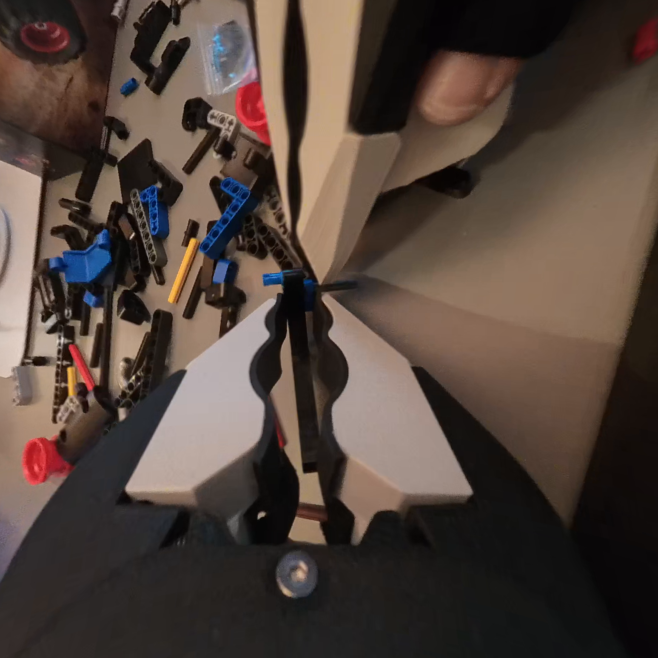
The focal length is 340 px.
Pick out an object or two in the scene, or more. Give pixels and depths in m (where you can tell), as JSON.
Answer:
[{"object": "thin black rod", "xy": [339, 286]}, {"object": "black beam", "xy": [301, 369], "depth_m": 0.138}]

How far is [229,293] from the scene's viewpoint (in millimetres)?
164

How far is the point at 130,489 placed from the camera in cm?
6.0

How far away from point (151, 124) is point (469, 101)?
0.727 feet

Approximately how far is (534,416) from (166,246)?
0.672 ft

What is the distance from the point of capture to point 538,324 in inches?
4.83

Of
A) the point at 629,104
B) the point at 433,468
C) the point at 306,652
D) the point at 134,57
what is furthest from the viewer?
the point at 134,57

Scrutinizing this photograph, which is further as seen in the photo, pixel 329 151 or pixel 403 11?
pixel 329 151

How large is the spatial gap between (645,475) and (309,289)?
0.12 metres

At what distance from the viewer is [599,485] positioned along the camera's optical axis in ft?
0.35

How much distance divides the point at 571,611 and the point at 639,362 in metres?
0.08

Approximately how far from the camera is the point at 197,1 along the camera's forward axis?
207 millimetres

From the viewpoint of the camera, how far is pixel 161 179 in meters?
0.20

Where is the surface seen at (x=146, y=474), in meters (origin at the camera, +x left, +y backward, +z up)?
(0.036, -0.063, -0.028)

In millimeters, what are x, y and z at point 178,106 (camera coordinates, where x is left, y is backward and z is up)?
(96, -208, 138)

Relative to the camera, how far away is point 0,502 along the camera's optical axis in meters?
0.27

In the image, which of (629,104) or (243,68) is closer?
(629,104)

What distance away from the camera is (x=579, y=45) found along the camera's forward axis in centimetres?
12.5
